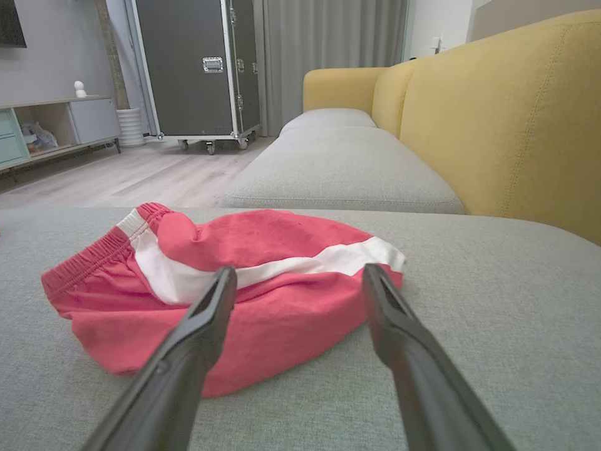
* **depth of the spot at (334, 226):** 11 in.
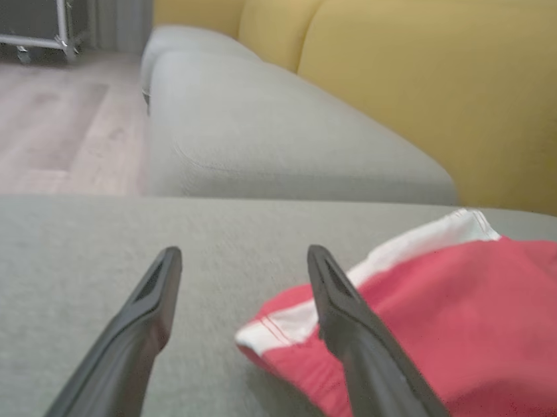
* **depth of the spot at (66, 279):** 7 in.
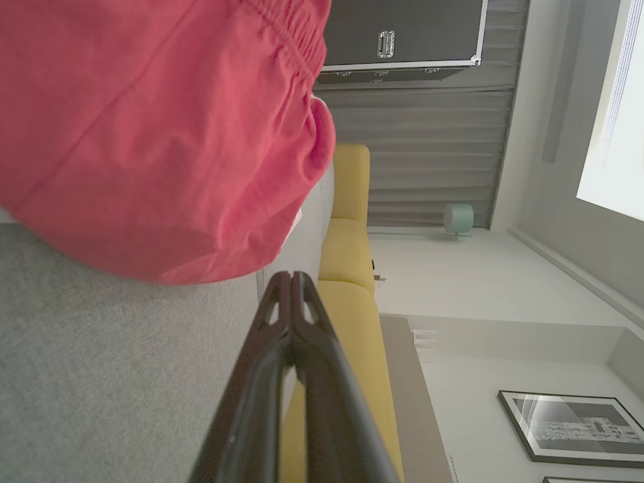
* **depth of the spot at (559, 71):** 125 in.
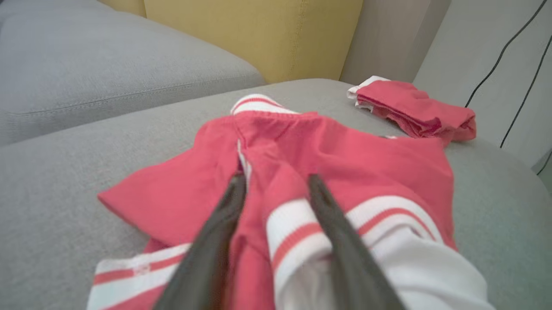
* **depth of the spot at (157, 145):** 8 in.
